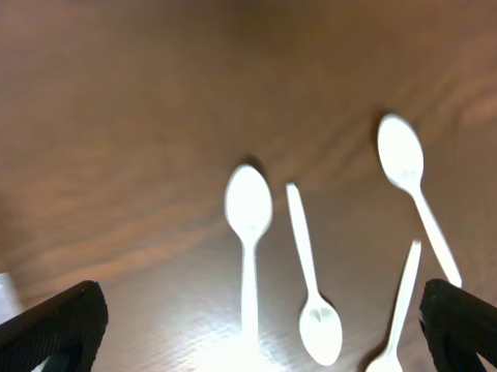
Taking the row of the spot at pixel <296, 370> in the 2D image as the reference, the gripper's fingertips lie above it.
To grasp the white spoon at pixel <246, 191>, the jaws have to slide left.
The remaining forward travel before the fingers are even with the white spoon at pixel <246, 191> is 8in.
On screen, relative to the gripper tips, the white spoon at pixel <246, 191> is higher.
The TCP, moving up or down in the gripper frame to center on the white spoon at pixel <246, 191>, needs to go 2in down.
